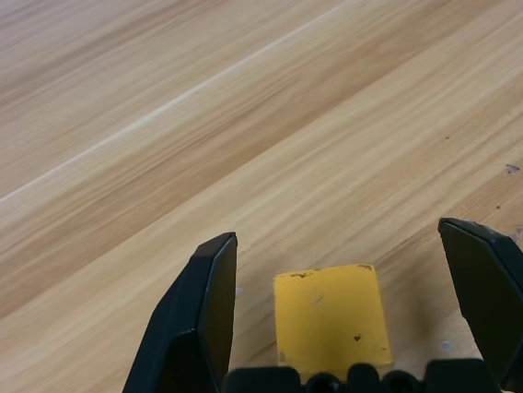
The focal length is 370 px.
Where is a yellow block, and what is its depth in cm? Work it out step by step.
Location: (331, 313)
Edges: (277, 331), (384, 317)
Size in pixels = sqrt((384 - 277)^2 + (331 - 317)^2) = 108 px
Physical size ≈ 3.9 cm
Depth = focal length * physical size / size in pixels = 370 * 3.9 / 108 = 13.4 cm
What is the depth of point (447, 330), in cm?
16.0
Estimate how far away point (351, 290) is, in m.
0.14
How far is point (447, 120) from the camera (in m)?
0.22
